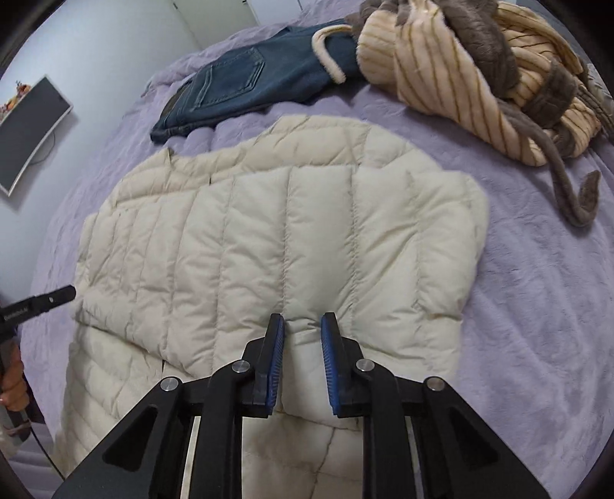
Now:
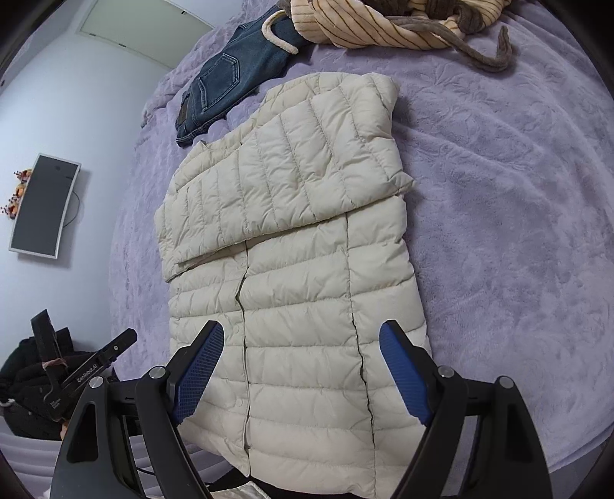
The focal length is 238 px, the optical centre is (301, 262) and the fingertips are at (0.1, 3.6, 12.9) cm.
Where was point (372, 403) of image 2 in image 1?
out of view
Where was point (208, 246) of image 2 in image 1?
[115, 327]
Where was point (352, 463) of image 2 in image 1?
out of view
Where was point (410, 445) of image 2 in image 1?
out of view
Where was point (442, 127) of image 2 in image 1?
[511, 298]
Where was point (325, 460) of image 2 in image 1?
out of view
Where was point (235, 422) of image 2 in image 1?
out of view
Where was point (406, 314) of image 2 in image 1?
out of view
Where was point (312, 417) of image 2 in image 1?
out of view
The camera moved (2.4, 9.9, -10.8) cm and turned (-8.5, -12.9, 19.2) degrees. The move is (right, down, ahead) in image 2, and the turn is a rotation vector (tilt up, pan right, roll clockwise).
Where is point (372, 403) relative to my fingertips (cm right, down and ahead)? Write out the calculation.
Match in image 1: out of view, so can't triangulate
Depth ≈ 17.0 cm
Right of the camera ≈ 6.1 cm
Down from the camera ≈ 12.1 cm
From the fingertips = (right, down, depth) - fingertips = (6.1, 12.1, 17.0) - (0.1, 3.6, 12.9) = (6.0, 8.5, 4.1) cm
If I closed now, would that point be between the fingertips? no
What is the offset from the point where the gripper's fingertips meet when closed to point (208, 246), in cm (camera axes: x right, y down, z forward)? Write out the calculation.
Match in image 1: (115, 327)
Lens distortion: too large to triangulate
Depth ≈ 30.4 cm
Right of the camera ≈ -12.6 cm
Down from the camera ≈ -2.2 cm
From the fingertips = (right, down, depth) - fingertips = (-12.6, -2.2, 30.4) - (0.1, 3.6, 12.9) = (-12.7, -5.8, 17.5) cm
If I closed now, would that point be between the fingertips? no
